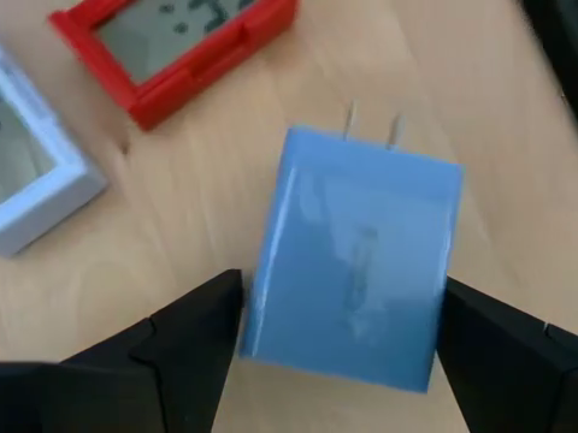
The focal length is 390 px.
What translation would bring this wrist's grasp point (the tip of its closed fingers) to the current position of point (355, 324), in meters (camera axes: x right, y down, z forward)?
(0.003, 0.004, -0.023)

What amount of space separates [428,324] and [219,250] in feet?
0.20

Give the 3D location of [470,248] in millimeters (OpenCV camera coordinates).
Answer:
(59, 10, 125)

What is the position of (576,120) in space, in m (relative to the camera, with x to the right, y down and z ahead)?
(0.102, -0.034, 0.135)

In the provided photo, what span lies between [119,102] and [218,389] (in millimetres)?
78

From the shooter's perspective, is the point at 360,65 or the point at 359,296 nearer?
the point at 359,296

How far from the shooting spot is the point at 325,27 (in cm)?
13.3

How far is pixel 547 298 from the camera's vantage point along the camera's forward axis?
0.12m

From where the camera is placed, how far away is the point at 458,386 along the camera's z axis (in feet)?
0.29

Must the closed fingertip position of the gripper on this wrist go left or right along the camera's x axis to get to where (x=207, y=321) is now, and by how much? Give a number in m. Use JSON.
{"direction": "left", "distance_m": 0.028}

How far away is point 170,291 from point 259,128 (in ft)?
0.19

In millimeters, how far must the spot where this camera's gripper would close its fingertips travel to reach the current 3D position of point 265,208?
32

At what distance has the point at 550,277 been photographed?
12.6cm

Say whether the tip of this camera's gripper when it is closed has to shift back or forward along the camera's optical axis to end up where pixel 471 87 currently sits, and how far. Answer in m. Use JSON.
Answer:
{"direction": "forward", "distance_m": 0.025}

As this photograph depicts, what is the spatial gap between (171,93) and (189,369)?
79mm

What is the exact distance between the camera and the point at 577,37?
0.449 ft

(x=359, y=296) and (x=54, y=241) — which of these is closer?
(x=359, y=296)

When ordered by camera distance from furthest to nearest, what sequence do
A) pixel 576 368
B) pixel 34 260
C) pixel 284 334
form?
pixel 34 260, pixel 284 334, pixel 576 368

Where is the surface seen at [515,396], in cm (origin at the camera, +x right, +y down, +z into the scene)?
(4.0, 3.2, 6.7)

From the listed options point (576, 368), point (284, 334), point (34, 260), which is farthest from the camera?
point (34, 260)

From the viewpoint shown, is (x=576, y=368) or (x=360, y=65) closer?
(x=576, y=368)

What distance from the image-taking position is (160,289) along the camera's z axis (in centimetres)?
11.5

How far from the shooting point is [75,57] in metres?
0.12

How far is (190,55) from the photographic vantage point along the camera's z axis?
0.11m

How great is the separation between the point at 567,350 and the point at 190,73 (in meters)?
0.11

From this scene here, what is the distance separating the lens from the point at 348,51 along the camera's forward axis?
13.2 cm

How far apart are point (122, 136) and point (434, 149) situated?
10.0cm
